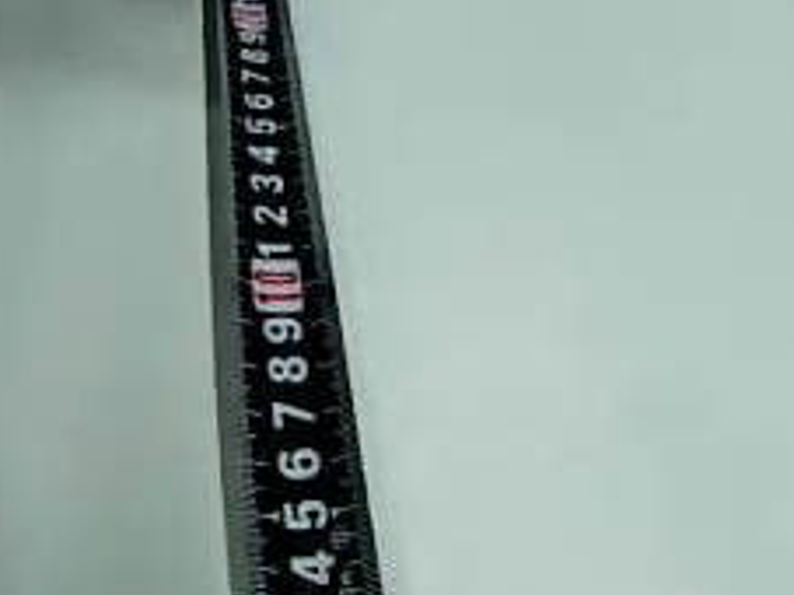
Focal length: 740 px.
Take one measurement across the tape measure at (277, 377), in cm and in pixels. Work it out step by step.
Actual span ≈ 2.5 cm
Opposite edges: (221, 387), (345, 367)
Span in the image = √((345 - 221)² + (387 - 367)²) = 126 px
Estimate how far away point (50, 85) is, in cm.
19.3
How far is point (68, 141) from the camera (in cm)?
18.3
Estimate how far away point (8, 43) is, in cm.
20.3
